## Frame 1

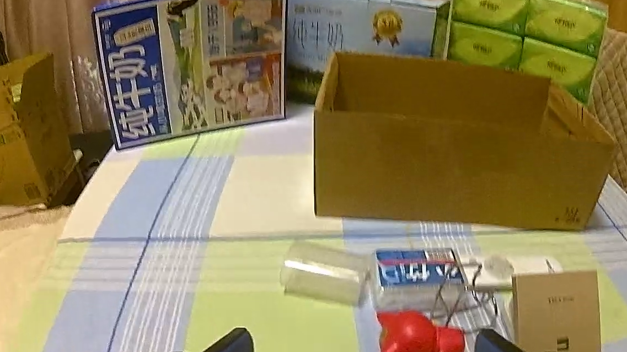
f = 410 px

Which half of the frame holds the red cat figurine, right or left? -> Right.
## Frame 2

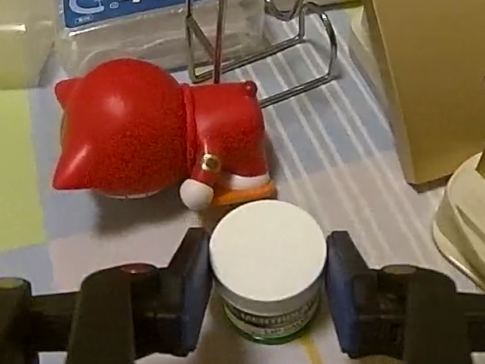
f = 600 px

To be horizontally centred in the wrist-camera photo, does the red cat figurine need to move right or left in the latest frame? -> Right.
